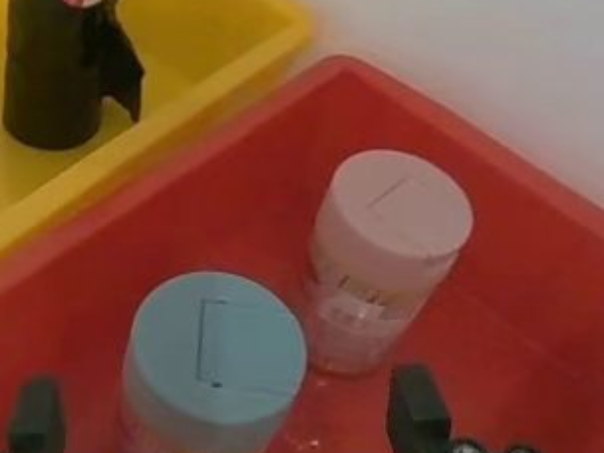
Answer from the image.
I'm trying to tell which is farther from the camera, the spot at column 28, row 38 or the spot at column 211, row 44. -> spot at column 211, row 44
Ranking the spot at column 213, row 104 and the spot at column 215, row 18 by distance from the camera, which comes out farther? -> spot at column 215, row 18
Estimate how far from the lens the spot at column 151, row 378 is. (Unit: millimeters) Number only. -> 202
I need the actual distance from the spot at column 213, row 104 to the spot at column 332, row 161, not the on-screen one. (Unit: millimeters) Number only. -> 77
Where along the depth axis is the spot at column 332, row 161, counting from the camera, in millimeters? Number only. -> 363
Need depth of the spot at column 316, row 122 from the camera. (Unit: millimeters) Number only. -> 350
